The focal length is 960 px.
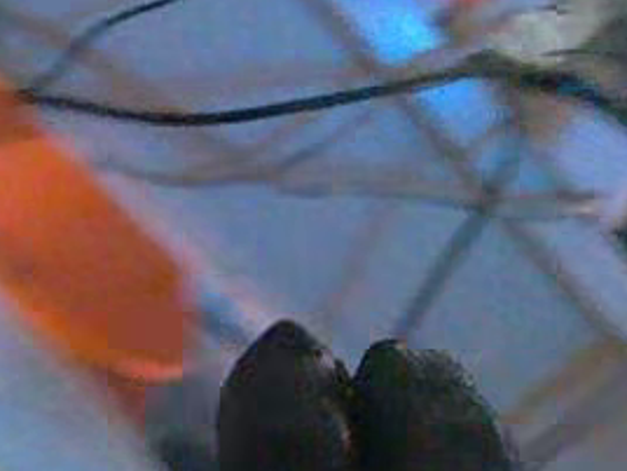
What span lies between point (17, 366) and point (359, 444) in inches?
7.36

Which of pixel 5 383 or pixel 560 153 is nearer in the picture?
pixel 5 383

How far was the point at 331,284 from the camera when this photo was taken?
0.59 metres

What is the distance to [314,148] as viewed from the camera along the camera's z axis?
1.832ft

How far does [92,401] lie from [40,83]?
0.32 metres

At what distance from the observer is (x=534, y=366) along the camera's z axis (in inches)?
23.98

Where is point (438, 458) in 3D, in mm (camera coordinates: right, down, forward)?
(10, 18, 74)

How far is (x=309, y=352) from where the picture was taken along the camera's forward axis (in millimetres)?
90

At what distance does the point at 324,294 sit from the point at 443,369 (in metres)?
0.51

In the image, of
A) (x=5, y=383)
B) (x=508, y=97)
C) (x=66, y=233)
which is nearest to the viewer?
(x=5, y=383)

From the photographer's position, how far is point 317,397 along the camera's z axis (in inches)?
3.15

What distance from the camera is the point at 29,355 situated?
251mm

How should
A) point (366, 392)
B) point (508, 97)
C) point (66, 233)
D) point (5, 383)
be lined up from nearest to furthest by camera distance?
point (366, 392) < point (5, 383) < point (66, 233) < point (508, 97)

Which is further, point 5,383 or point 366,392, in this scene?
point 5,383

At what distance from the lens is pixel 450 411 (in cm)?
8.1

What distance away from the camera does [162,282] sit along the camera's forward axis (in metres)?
0.44

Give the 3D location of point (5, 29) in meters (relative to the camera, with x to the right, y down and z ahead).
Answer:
(-0.173, -0.115, 0.529)

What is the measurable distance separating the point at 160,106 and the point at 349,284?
15.9 centimetres

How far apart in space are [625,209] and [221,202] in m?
0.25

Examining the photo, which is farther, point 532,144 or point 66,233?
point 532,144

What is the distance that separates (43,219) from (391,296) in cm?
23.6

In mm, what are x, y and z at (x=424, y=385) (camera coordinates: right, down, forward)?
(10, 14, 85)

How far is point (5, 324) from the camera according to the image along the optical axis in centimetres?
25.0
